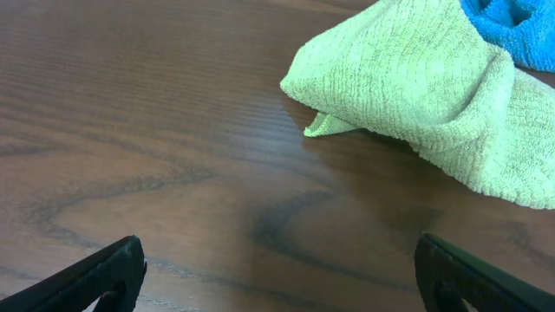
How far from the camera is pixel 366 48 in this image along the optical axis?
0.589ft

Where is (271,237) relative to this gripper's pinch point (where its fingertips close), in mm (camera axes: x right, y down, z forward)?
(-2, 17, 82)

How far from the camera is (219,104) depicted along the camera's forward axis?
217mm

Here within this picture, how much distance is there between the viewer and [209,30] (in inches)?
9.81

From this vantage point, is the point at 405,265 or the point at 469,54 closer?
the point at 405,265

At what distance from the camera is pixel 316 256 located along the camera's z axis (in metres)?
0.174

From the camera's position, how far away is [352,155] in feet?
0.677

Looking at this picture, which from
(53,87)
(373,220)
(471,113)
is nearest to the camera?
(471,113)

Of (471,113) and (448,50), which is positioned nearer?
(471,113)

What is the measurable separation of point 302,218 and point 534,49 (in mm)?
240

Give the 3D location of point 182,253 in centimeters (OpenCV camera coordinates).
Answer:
(-5.6, 5.9, 16.9)

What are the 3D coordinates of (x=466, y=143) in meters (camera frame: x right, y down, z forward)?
(0.109, -0.006, 0.158)

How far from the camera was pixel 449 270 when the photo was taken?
0.246ft

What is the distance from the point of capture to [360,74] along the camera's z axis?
0.580 feet

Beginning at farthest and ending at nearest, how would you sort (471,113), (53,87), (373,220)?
(53,87) → (373,220) → (471,113)

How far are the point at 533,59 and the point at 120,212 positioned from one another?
34.7 cm

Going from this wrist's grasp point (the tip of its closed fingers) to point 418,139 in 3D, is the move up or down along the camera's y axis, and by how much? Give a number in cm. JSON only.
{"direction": "up", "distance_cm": 4.3}

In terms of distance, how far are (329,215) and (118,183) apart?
0.141 meters

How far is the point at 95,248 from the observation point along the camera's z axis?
166 millimetres

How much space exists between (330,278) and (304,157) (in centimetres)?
8.1

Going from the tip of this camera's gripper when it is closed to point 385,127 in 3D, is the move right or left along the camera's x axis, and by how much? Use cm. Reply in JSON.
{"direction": "right", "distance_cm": 6.5}

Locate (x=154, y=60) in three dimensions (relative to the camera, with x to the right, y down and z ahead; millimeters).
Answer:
(-99, -78, 231)

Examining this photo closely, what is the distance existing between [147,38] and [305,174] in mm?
179

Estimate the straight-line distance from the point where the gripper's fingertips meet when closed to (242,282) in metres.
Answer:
0.083

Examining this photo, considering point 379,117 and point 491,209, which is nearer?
point 379,117

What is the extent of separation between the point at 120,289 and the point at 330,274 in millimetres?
122

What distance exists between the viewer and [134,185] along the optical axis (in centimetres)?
18.4
